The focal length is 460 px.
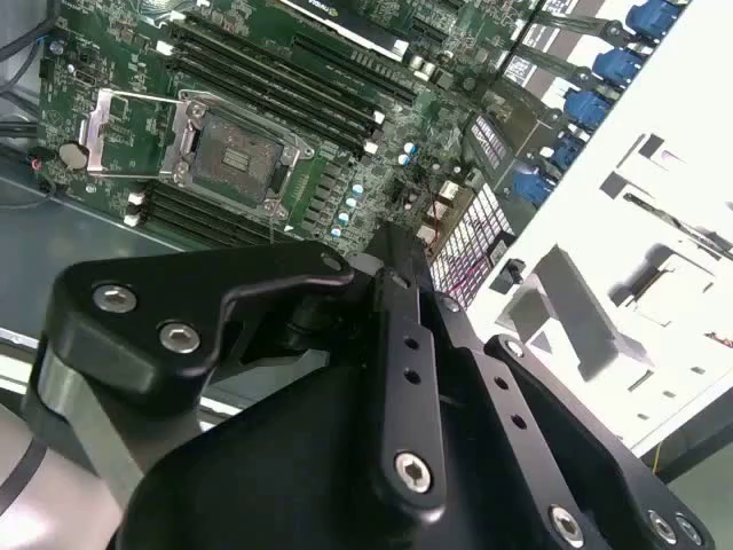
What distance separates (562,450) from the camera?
0.324ft

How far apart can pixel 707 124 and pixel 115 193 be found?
0.457 meters

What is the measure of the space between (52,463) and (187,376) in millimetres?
443

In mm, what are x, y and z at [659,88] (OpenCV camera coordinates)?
(110, -68, 167)

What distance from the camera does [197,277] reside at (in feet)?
0.287

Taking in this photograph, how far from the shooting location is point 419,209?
35.7 centimetres

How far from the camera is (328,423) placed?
0.076 meters

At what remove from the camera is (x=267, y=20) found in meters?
0.294

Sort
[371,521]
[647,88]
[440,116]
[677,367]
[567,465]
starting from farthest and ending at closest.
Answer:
[677,367], [440,116], [647,88], [567,465], [371,521]

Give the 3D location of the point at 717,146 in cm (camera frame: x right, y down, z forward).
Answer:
(26.7, -9.5, 34.0)

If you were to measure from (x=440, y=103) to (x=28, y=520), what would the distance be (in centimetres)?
45.8

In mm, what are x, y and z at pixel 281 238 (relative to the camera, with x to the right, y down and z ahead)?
(-70, -27, 379)

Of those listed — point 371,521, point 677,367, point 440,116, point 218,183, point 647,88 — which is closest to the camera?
point 371,521

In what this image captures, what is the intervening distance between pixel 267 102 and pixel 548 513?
312 millimetres

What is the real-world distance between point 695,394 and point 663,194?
258mm

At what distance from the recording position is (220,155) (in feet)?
1.115

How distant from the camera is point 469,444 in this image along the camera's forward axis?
8.6 centimetres

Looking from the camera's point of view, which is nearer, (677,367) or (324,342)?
(324,342)

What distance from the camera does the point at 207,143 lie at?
33.5cm

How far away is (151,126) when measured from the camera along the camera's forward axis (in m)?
0.333

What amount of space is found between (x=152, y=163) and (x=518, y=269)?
284 mm

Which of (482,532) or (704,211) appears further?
(704,211)
